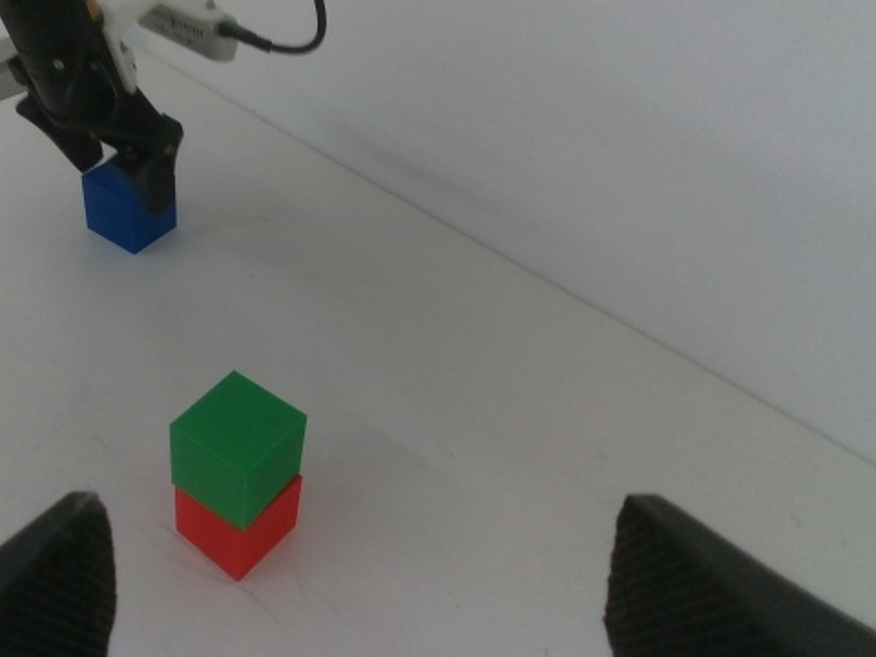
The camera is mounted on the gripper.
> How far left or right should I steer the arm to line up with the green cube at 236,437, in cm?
left by 5.1
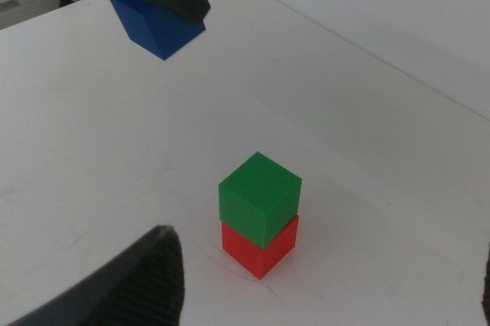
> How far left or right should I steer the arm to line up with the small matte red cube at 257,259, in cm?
left by 5.6
